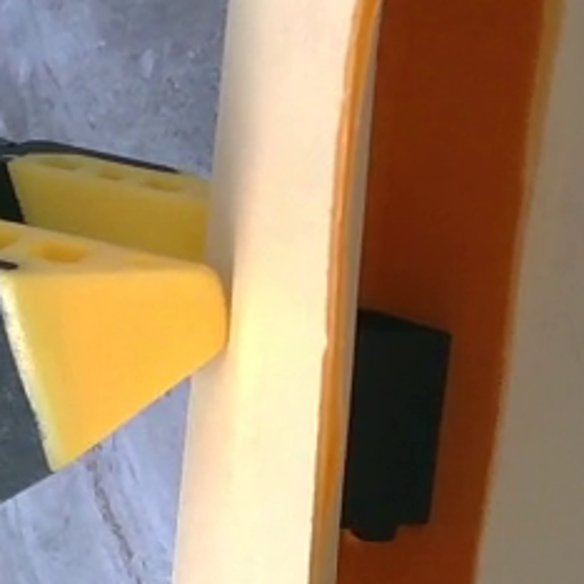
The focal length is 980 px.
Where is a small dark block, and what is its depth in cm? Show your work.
Position in the image: (398, 425)
Endpoints: (385, 539), (405, 320)
Size in pixels = √((405 − 385)² + (539 − 320)²) = 220 px
True size ≈ 2.9 cm
Depth = focal length × true size ÷ size in pixels = 980 × 2.9 ÷ 220 = 12.9 cm
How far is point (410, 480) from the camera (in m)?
0.127
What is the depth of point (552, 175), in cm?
11.1
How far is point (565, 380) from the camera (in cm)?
11.7
